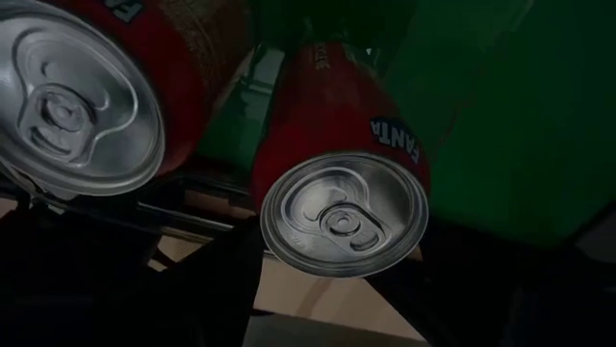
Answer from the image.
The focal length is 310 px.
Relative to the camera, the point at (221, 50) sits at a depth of 101 millimeters.
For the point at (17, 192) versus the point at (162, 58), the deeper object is the point at (17, 192).
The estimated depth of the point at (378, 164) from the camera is 87 millimeters.
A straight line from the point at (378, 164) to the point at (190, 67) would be 57 millimeters long.
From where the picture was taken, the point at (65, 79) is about 74 millimeters away.
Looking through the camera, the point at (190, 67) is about 83 millimeters away.
